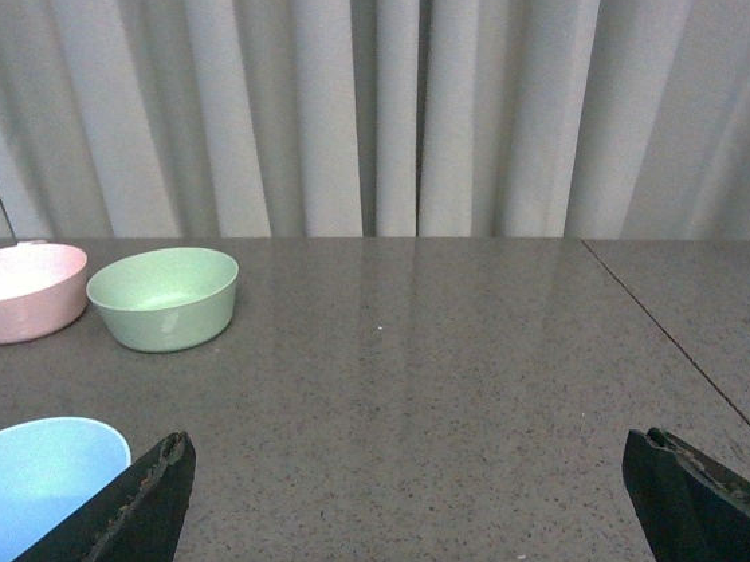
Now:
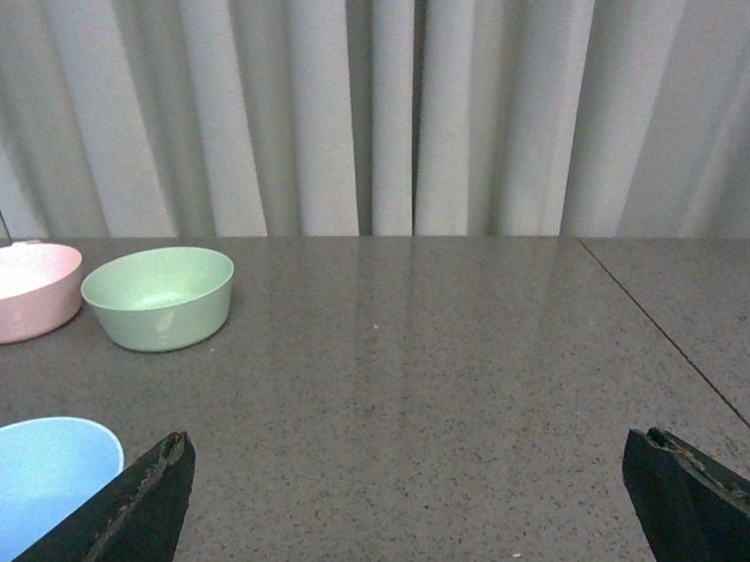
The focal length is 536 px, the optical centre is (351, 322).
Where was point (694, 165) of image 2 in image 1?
[698, 167]
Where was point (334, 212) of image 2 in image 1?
[338, 213]
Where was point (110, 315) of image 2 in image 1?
[115, 316]
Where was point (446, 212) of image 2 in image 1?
[450, 214]
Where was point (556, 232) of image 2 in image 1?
[559, 234]
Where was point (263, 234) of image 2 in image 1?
[267, 234]
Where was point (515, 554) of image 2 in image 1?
[520, 556]
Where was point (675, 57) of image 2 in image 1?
[680, 59]
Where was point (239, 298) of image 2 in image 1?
[243, 299]
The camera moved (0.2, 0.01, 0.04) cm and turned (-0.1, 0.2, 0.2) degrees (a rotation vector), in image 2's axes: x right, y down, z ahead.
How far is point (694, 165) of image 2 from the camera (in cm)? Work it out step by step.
Same point in image 1: (698, 167)
Lens distortion: small
Corrected for the turn = (698, 167) rotated by (0.1, -0.2, -0.2) degrees = (695, 165)
Disparity in x = 695 - 694 = 1 px, too small to triangulate
Depth by eye ≈ 59.9 cm
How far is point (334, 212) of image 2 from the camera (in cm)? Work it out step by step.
Same point in image 1: (338, 213)
Lens distortion: small
Corrected for the turn = (338, 213) rotated by (0.1, -0.2, -0.2) degrees = (336, 212)
Disparity in x = 336 - 334 = 2 px, too small to triangulate
Depth by eye ≈ 61.2 cm
